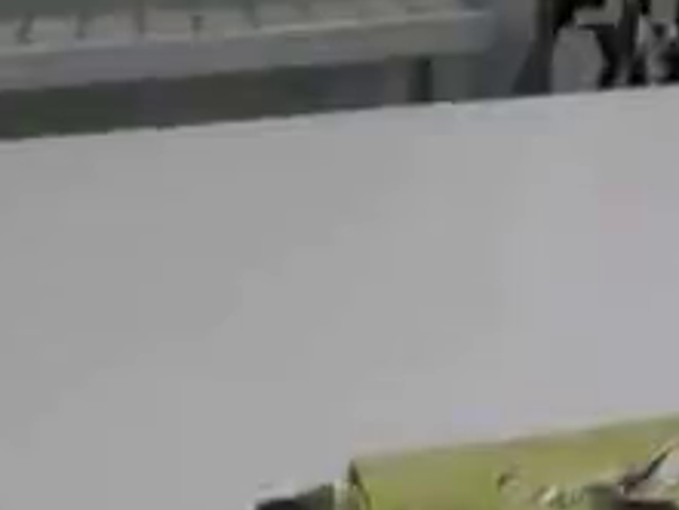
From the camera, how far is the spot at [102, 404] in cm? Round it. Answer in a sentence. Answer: The depth of the spot at [102, 404] is 34 cm.
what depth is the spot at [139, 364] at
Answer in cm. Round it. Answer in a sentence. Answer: The spot at [139, 364] is at a depth of 36 cm.
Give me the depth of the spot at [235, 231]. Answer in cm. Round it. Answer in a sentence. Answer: The spot at [235, 231] sits 46 cm from the camera.
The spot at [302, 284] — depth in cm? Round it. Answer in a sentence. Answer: Looking through the camera, the spot at [302, 284] is about 41 cm away.
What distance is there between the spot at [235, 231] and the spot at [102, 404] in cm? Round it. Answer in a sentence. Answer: The spot at [235, 231] and the spot at [102, 404] are 14 cm apart.
